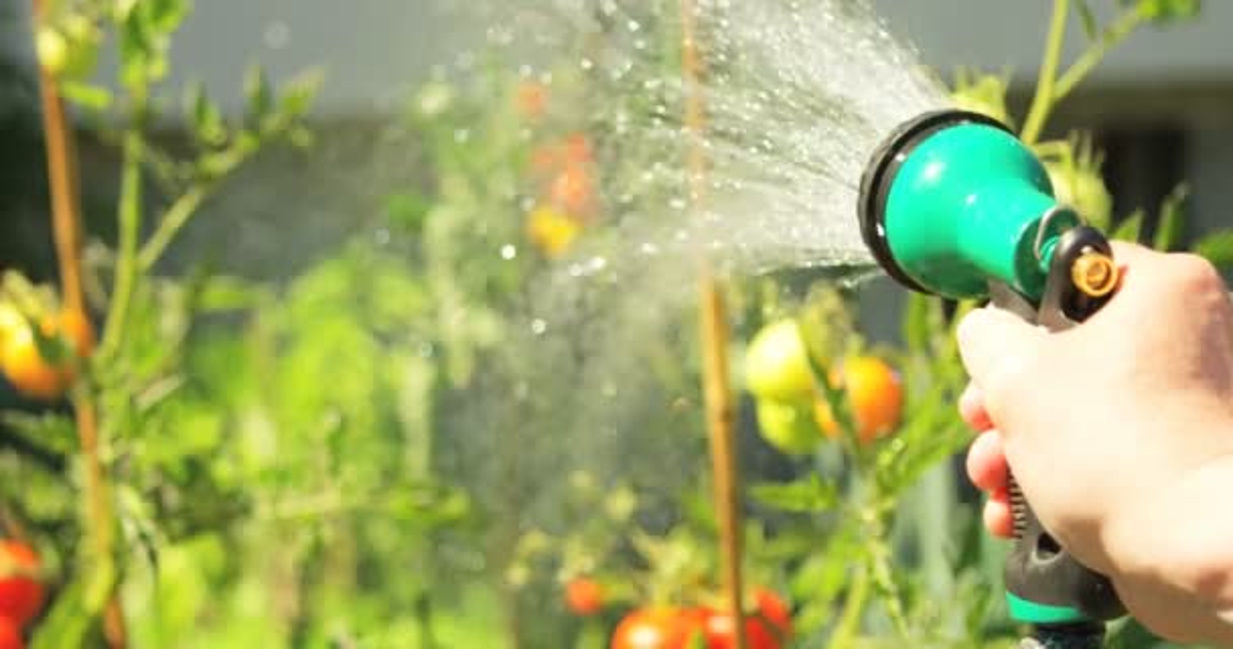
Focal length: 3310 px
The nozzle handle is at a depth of 1.3 meters.
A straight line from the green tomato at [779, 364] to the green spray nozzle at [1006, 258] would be 0.5 meters long.
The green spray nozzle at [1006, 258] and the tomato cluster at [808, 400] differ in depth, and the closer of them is the green spray nozzle.
